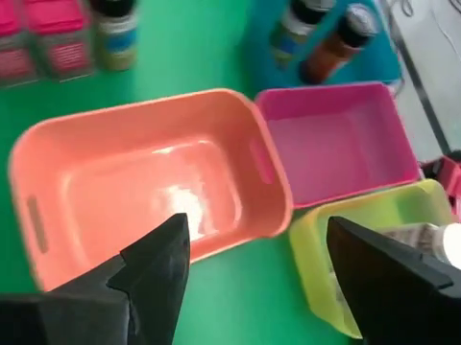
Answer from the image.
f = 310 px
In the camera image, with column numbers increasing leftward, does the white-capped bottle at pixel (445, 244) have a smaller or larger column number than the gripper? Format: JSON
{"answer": "smaller"}

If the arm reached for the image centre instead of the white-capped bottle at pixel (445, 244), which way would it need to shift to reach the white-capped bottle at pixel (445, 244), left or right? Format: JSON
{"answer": "right"}

